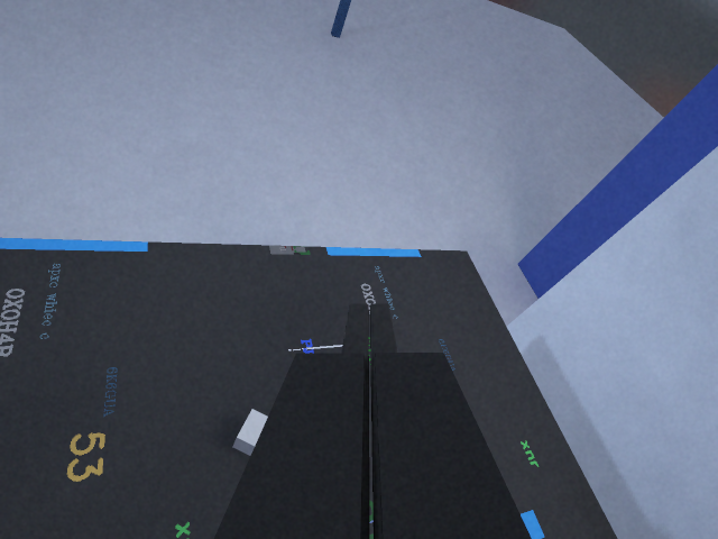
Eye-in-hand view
Operator: Work out which of the cube at column 250, row 432 and the spot at pixel column 425, row 116 is closer to the camera.
Robot: Of the two, the cube at column 250, row 432 and the spot at pixel column 425, row 116, the one nearest the camera is the cube at column 250, row 432.
Operator: is the spot at pixel column 429, row 314 more distant from the lens than the spot at pixel column 260, row 372
Return a boolean.
Robot: true
Operator: Which has more distance from the camera: the spot at pixel column 70, row 16 or the spot at pixel column 655, row 458?
Robot: Between the spot at pixel column 655, row 458 and the spot at pixel column 70, row 16, the more distant from the lens is the spot at pixel column 70, row 16.
Operator: Report the point-to-point distance between the spot at pixel column 70, row 16 and the cube at column 250, row 432. (Unit: millimetres)
Robot: The direct distance between the spot at pixel column 70, row 16 and the cube at column 250, row 432 works out to 2154mm.
Operator: Depth estimate for the spot at pixel column 369, row 190, please. (Unit: millimetres)
Robot: The camera sees the spot at pixel column 369, row 190 at a depth of 1685mm.
